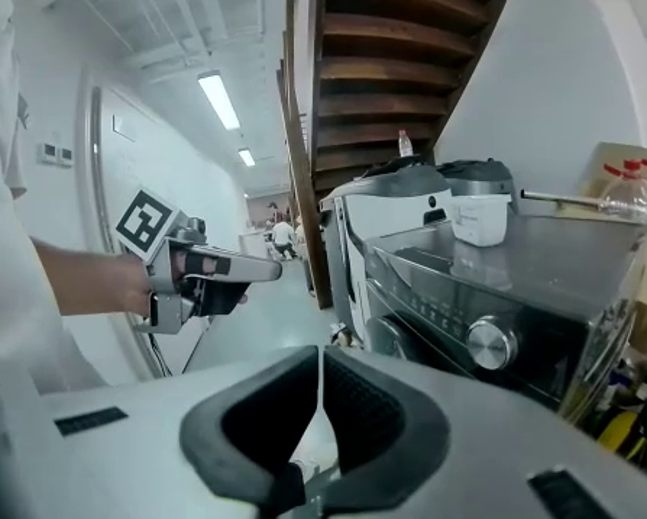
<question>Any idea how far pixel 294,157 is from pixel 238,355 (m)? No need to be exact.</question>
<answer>~1.7 m.</answer>
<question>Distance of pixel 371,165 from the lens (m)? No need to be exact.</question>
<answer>~1.9 m.</answer>
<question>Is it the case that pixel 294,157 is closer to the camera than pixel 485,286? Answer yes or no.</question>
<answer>No.</answer>
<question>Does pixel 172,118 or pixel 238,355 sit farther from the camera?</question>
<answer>Pixel 172,118.</answer>
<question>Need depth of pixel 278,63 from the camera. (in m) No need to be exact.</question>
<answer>~1.7 m.</answer>
